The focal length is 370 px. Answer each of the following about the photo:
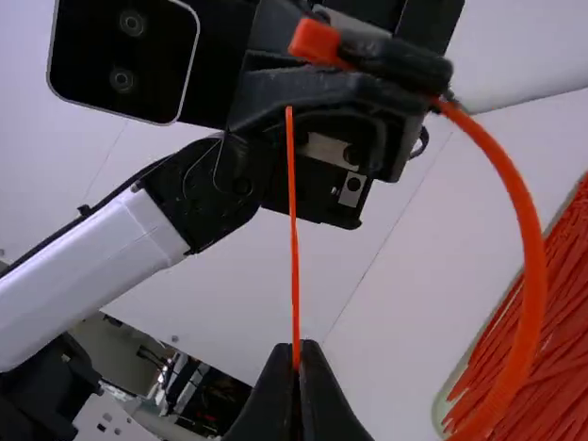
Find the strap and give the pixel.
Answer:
[526, 251]

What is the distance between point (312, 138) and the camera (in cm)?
13.1

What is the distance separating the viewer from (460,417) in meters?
0.413

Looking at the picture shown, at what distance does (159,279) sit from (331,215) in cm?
73.2

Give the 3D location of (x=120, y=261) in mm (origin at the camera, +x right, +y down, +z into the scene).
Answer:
(-112, 27, 238)

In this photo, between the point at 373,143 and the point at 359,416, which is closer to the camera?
the point at 373,143

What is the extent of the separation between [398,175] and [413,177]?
0.755 meters

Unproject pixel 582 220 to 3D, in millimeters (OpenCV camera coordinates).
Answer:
(316, -1, 397)

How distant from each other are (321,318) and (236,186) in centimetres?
76.0

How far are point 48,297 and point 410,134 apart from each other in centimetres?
25.8

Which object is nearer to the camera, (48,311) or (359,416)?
(48,311)

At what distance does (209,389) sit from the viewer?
1828 mm

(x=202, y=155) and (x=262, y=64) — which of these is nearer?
(x=262, y=64)

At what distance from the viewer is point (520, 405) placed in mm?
353

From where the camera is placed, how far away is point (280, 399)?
0.064m

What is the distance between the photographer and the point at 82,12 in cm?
11.3

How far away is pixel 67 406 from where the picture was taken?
0.299m

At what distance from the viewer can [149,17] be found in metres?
0.121
